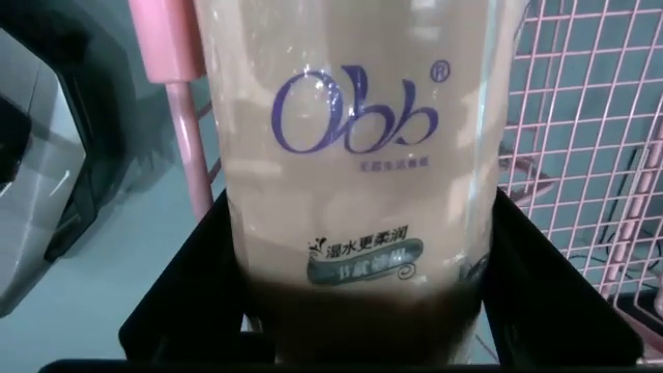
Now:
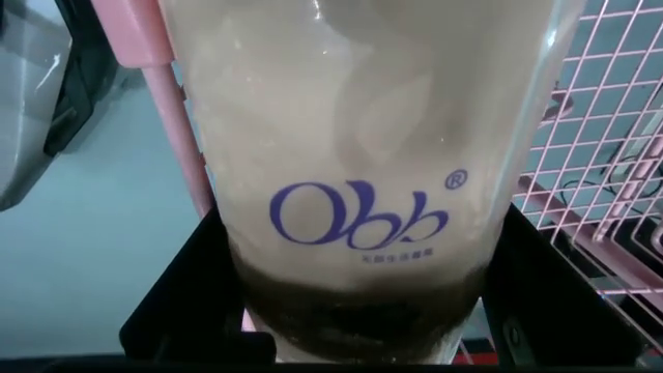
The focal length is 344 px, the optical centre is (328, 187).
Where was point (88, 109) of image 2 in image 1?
[92, 214]
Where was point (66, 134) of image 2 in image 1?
[69, 239]
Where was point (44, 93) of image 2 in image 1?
[53, 202]
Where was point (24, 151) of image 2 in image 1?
[25, 259]
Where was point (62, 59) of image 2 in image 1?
[74, 172]
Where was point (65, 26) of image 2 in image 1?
[81, 144]
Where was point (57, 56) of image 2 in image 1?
[69, 171]
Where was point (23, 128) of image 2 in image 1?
[28, 237]
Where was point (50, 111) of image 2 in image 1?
[56, 219]
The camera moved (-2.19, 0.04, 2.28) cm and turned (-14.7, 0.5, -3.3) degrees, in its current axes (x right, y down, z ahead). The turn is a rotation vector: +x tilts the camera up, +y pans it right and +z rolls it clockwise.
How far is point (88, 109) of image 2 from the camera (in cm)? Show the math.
In image 1: (92, 214)
Lens distortion: small
With the camera's turn undone = (92, 214) rotated by (14.7, -0.5, 3.3) degrees = (85, 111)
Shift in x = 85 - 88 = -3 px, too small to triangulate
Depth by eye ≈ 64.6 cm
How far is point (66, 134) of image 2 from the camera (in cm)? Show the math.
In image 1: (69, 239)
Lens distortion: small
With the camera's turn undone = (69, 239) rotated by (14.7, -0.5, 3.3) degrees = (64, 135)
Shift in x = 64 - 66 = -2 px, too small to triangulate
Depth by eye ≈ 66.0 cm
